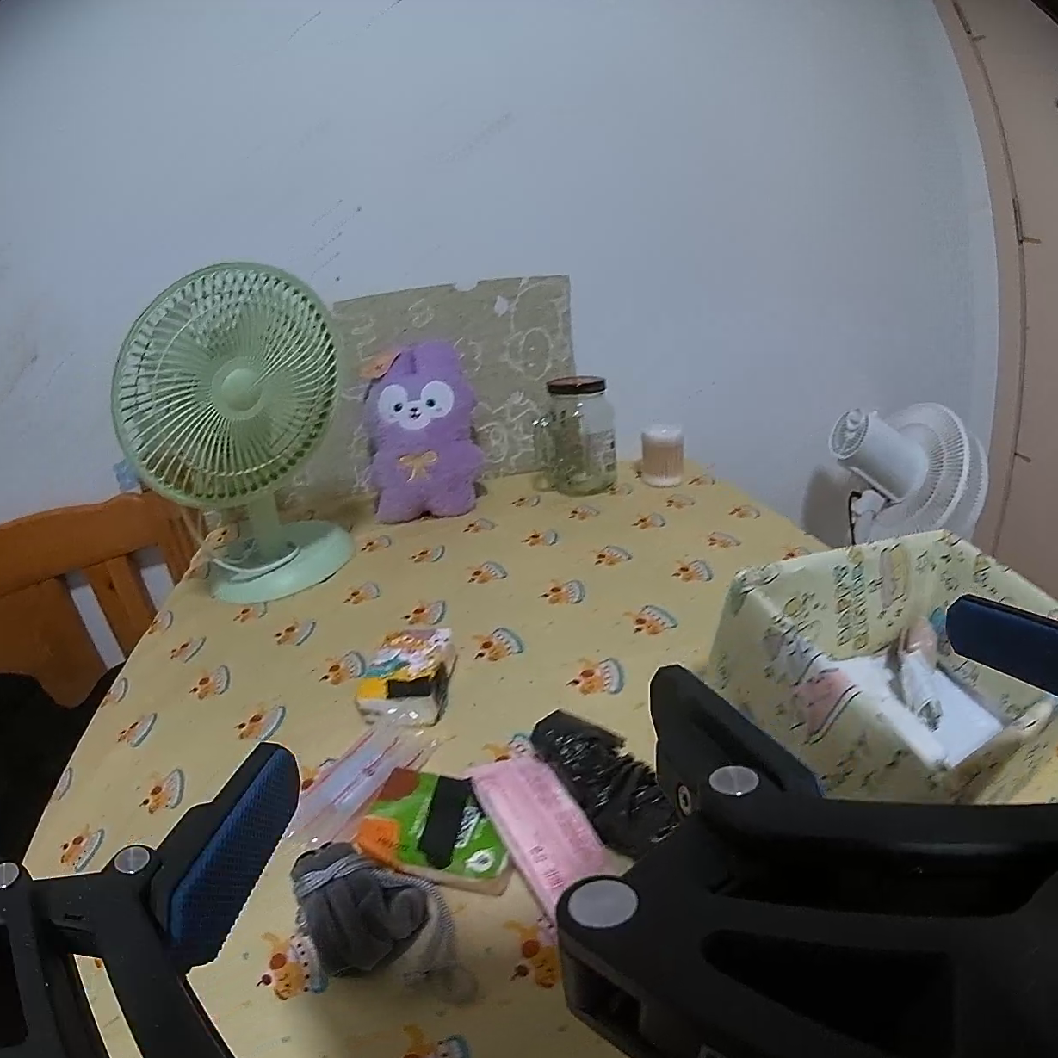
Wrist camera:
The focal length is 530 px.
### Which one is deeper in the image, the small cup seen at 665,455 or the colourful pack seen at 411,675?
The small cup

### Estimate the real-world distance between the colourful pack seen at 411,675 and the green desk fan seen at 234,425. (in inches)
9.9 in

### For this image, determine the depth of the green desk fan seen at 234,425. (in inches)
14.7 in

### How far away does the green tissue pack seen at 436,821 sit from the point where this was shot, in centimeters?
23.2 cm

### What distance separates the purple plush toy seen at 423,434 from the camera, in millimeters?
583 mm

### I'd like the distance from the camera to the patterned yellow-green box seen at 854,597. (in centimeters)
26.7 cm

